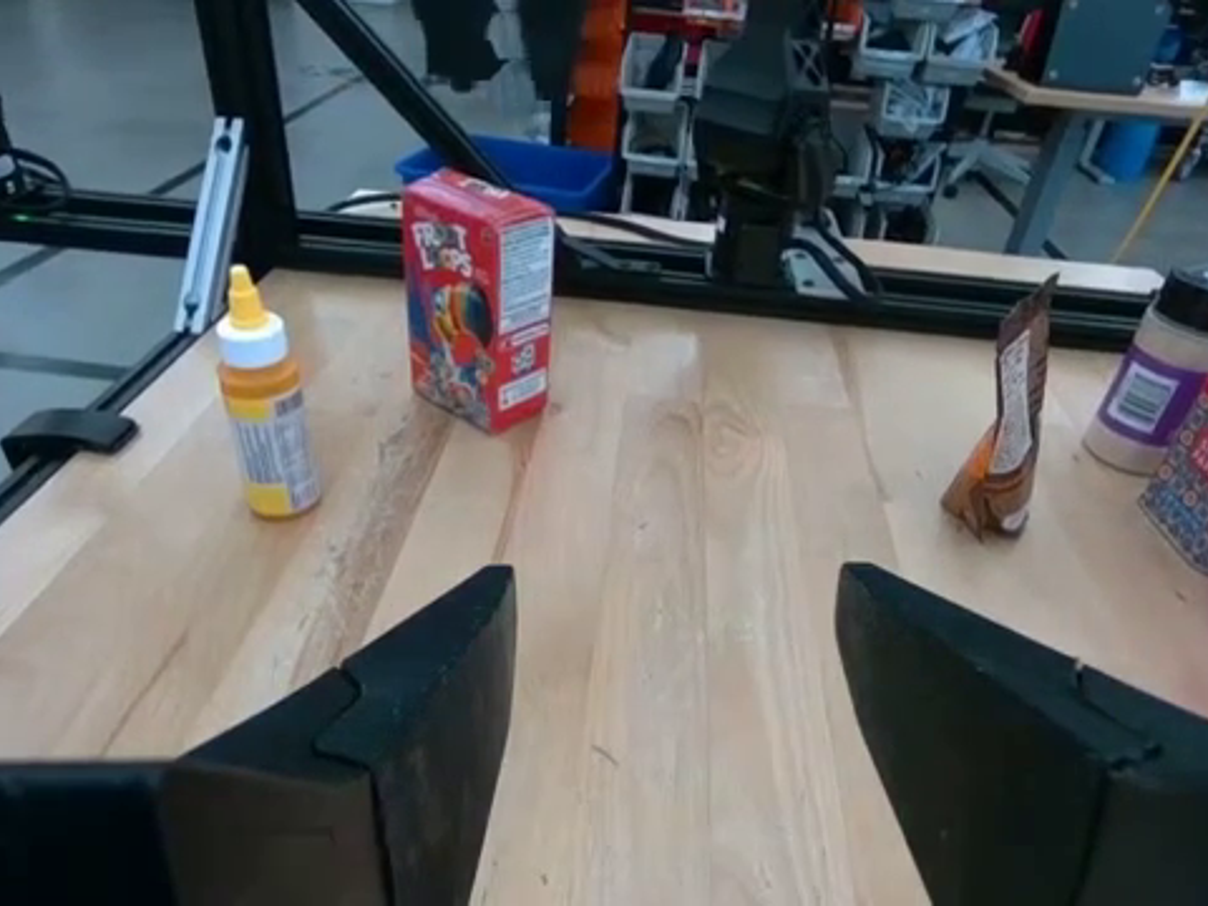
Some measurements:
The length of the orange-yellow squeeze bottle at <257, 373> is about 11.6 centimetres.
From the image, the width of the orange-yellow squeeze bottle at <257, 373> is estimated at 3.3 centimetres.
A ruler laid along the red box at <476, 230> would read about 13.0 centimetres.
The vector from the brown pouch at <990, 489> to the orange-yellow squeeze bottle at <257, 373> has a length of 34.0 centimetres.
